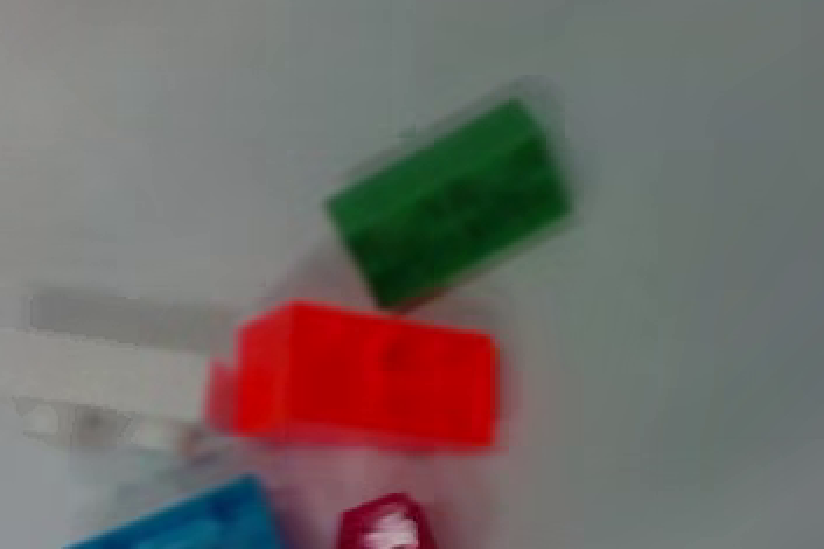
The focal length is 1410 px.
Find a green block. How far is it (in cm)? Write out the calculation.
Pixel: (486, 188)
Edges: (356, 259), (549, 153)
Span in the image = √((549 - 356)² + (259 - 153)²) = 220 px
Real span ≈ 3.1 cm
Distance = focal length · real span / span in the image = 1410 · 3.1 / 220 = 19.9 cm
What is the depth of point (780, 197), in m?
0.207
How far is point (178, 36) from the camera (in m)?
0.219
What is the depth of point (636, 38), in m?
0.212
